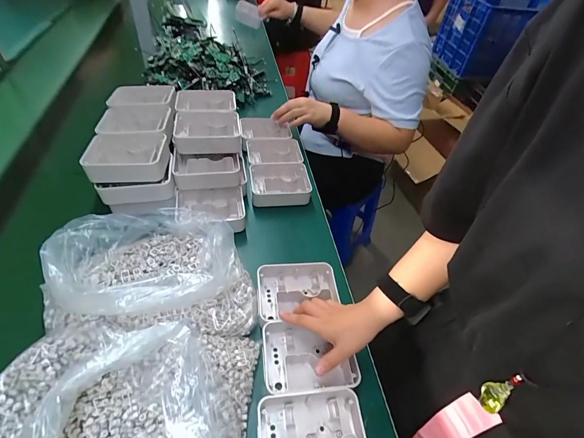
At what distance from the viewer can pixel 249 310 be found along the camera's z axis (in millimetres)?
496

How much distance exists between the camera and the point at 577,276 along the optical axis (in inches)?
7.06

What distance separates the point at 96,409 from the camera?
0.379 metres

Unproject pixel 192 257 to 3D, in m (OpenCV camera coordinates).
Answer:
(-0.169, 0.066, 0.546)

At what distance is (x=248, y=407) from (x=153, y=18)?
1.327 m

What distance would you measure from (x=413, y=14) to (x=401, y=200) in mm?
722

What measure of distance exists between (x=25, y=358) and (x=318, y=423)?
36.4 centimetres

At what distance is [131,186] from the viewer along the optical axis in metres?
0.558

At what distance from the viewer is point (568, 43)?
193 mm

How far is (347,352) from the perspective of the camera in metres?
0.406

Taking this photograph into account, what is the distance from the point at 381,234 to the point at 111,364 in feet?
3.866

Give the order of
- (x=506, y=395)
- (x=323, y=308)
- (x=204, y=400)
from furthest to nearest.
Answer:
(x=323, y=308), (x=204, y=400), (x=506, y=395)

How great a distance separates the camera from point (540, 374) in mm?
202

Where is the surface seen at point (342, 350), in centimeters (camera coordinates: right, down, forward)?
(6.4, 16.7, 40.8)

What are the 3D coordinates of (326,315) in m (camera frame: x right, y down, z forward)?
(0.048, 0.132, 0.441)

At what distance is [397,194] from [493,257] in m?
1.141

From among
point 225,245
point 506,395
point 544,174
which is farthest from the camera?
point 225,245

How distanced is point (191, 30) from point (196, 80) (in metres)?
0.542

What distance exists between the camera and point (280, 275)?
1.793 ft

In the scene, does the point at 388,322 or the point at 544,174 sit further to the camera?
the point at 388,322

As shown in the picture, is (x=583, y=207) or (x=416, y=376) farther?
(x=416, y=376)

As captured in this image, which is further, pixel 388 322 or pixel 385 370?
pixel 385 370

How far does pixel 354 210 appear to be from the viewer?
1202 millimetres
